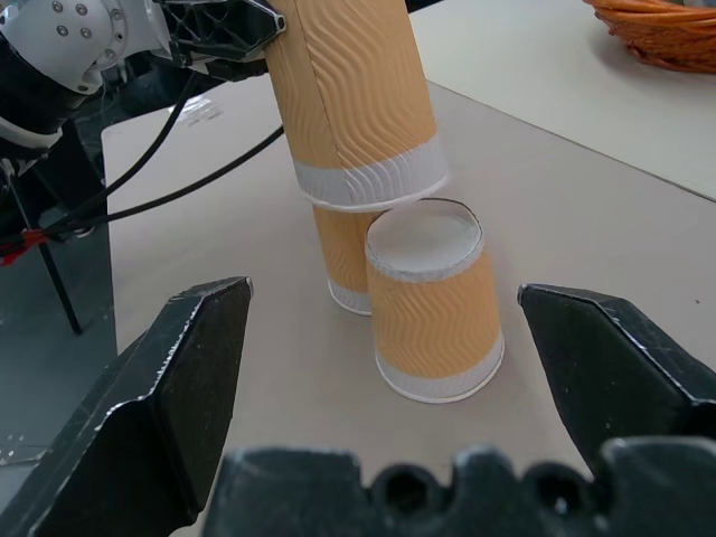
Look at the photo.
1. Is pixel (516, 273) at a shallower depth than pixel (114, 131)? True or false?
true
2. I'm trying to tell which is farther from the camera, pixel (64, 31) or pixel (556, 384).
pixel (64, 31)
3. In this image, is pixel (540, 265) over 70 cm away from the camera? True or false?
false
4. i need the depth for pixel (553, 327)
9.0 cm
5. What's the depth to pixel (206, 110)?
64.1 cm
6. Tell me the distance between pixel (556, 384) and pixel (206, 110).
65.4 cm
